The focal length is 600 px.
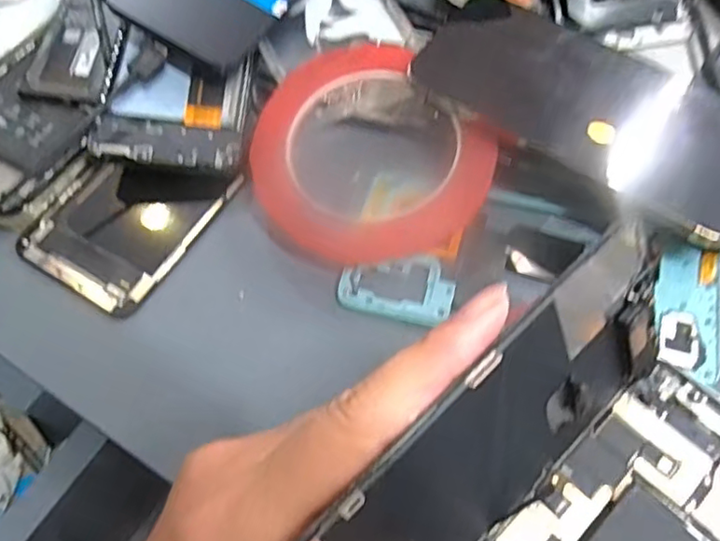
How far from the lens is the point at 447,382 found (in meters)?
0.162

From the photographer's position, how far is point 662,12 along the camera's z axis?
0.315 metres

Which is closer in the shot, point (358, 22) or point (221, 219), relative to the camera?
point (221, 219)

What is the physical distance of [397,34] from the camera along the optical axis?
33.7 cm

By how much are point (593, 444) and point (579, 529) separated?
0.099 feet

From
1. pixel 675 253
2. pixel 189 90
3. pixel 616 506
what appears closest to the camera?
pixel 616 506

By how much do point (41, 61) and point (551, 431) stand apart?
0.310 meters

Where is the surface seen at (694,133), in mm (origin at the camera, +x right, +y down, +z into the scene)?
(151, -62, 274)

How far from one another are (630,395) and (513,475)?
0.060 metres

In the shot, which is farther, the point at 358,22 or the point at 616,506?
the point at 358,22

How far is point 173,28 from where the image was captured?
0.976 ft

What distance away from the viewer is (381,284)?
27.2 centimetres

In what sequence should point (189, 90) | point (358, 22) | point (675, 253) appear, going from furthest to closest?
point (358, 22)
point (189, 90)
point (675, 253)

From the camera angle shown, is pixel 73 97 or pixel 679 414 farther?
pixel 73 97

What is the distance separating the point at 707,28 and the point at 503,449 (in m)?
0.255

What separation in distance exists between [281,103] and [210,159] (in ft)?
0.142

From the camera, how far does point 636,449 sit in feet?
0.710

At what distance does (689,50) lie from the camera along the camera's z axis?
306mm

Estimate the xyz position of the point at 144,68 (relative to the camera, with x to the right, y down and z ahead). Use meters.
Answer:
(-0.103, -0.096, 0.289)

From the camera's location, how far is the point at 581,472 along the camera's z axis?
21.4 centimetres

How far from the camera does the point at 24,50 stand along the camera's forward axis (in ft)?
1.090

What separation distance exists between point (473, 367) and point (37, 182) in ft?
0.772

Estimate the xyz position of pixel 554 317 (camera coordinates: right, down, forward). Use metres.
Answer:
(0.058, 0.014, 0.180)
